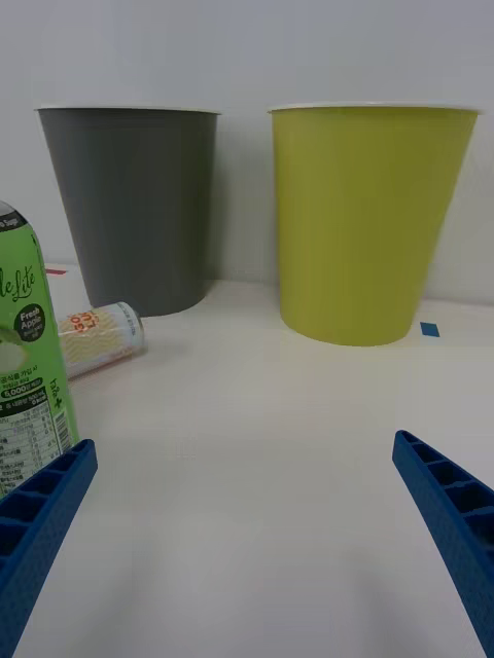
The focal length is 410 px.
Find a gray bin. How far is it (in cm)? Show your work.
Location: (136, 204)
Endpoints: (64, 210), (208, 214)
Apparent span = sqrt((208 - 64)^2 + (214 - 210)^2) = 144 px
Physical span ≈ 16.5 cm
Distance = focal length * physical span / apparent span = 410 * 16.5 / 144 = 47.0 cm
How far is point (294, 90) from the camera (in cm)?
49.2
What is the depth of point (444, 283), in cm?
55.9
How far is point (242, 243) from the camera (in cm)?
59.8
